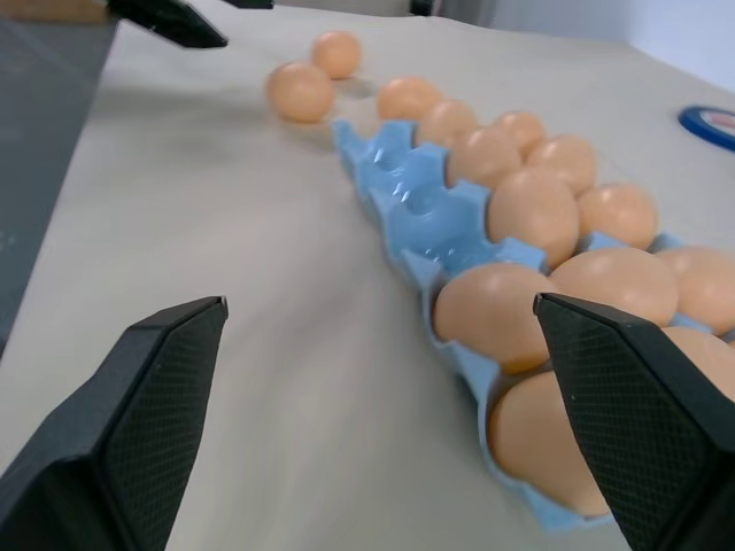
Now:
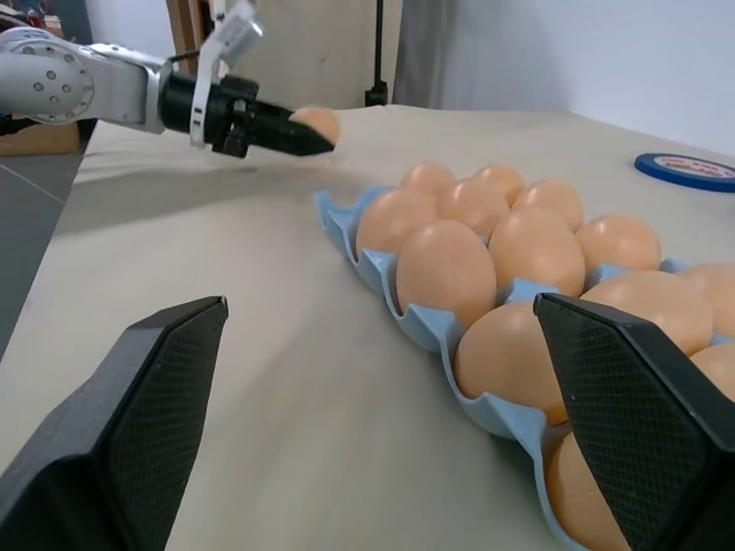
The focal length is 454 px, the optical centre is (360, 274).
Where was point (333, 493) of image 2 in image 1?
[311, 405]
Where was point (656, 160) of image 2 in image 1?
[702, 114]
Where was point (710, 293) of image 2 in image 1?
[688, 276]
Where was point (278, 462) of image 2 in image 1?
[268, 373]
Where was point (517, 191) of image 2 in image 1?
[536, 142]
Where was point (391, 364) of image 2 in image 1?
[381, 299]
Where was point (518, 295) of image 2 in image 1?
[505, 255]
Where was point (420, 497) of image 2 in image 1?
[384, 418]
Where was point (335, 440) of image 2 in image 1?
[320, 361]
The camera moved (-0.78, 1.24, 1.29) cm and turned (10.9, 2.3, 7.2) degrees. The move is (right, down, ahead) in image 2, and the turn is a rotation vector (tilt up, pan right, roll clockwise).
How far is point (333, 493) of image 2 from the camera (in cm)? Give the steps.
Same point in image 1: (311, 405)
Lens distortion: small
Without the rotation = (311, 405) rotated by (-10.9, -2.3, -7.2) degrees = (312, 513)
Parallax in x = 312 − 333 = -21 px
Pixels from centre = 312 − 360 = -48 px
Depth = (focal length × move right − pixels from centre × move ahead) ÷ parallax = (454 × (-0.78) − (-48) × 1.29) ÷ (-21) = (-354.12 − (-61.92)) ÷ (-21) = -292.2 ÷ (-21) = 13.9 cm
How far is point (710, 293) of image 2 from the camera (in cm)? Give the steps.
Same point in image 1: (688, 276)
Lens distortion: small
Without the rotation = (688, 276) rotated by (-10.9, -2.3, -7.2) degrees = (667, 322)
Parallax in x = 667 − 710 = -43 px
Pixels from centre = 667 − 360 = 307 px
Depth = (focal length × move right − pixels from centre × move ahead) ÷ parallax = (454 × (-0.78) − 307 × 1.29) ÷ (-43) = (-354.12 − 396.03) ÷ (-43) = -750.15 ÷ (-43) = 17.4 cm
